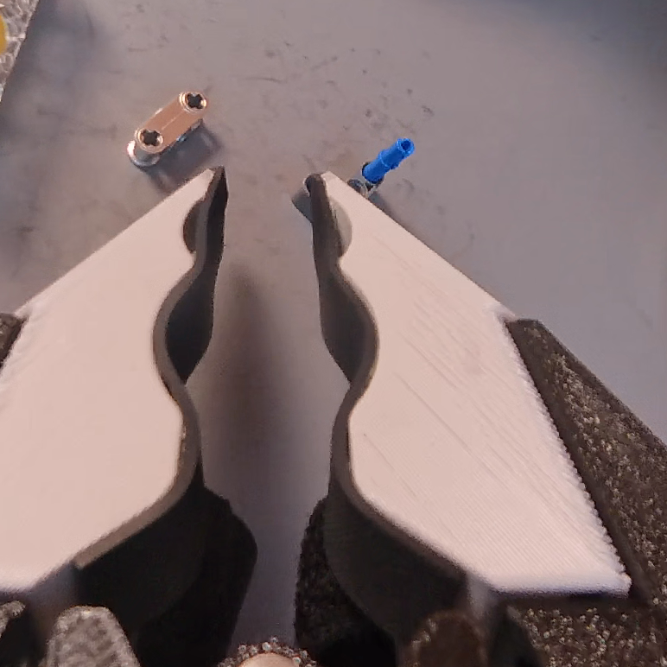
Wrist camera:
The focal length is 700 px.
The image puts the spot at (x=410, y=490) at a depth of 7.6 centimeters.
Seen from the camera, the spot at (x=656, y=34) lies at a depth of 27.4 centimeters.
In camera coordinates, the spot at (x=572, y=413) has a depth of 8.6 centimeters.
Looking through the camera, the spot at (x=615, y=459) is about 8.1 centimeters away.
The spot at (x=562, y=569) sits 7.0 centimeters from the camera.
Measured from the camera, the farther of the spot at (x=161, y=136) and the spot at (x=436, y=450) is the spot at (x=161, y=136).
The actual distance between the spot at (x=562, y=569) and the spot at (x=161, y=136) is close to 12.4 centimeters.
